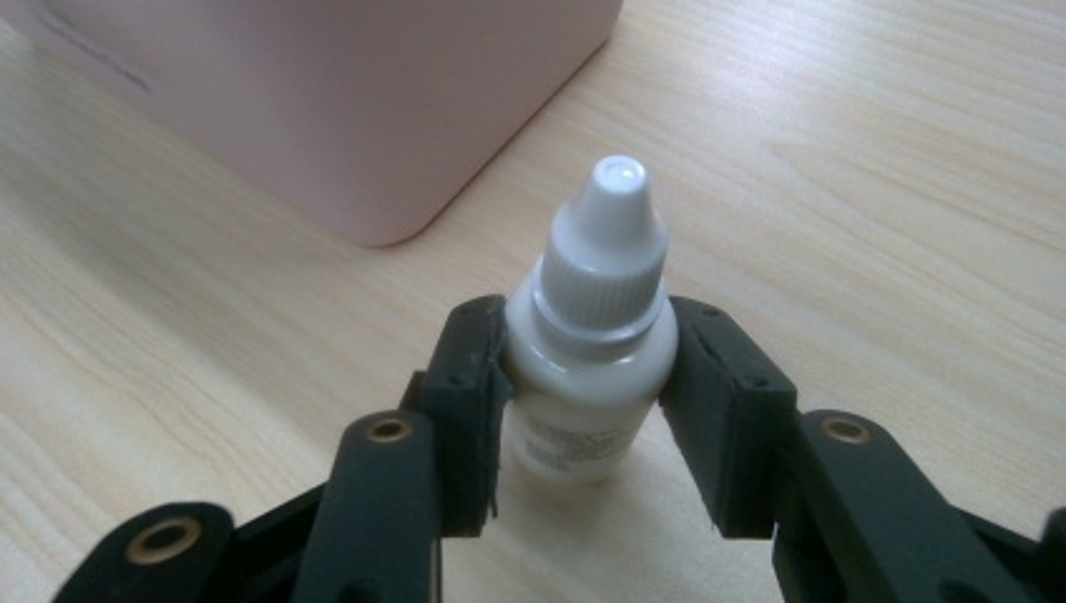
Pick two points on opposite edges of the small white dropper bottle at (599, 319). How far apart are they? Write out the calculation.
True size ≈ 2.7 cm
Opposite edges: (506, 319), (675, 319)
Size in pixels = 675 - 506 = 169 px
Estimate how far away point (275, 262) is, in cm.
17.2
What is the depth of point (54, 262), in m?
0.17
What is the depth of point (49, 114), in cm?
20.8
